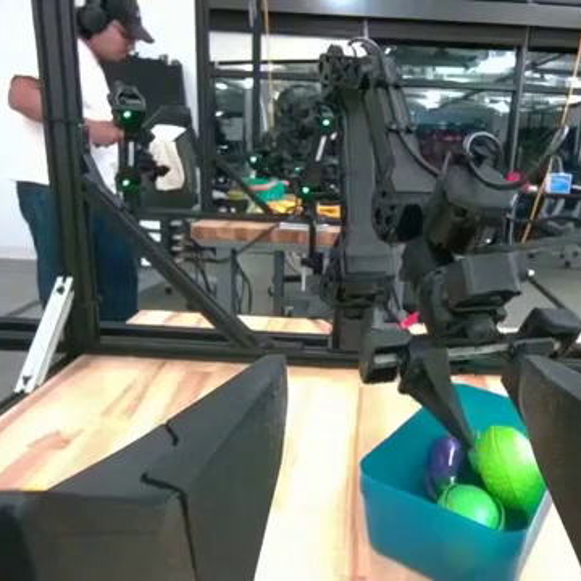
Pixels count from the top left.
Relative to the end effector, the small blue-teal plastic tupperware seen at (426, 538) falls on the right.
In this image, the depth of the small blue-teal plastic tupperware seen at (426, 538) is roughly 35 cm.
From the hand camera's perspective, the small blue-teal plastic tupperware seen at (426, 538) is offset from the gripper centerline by 23 cm down.
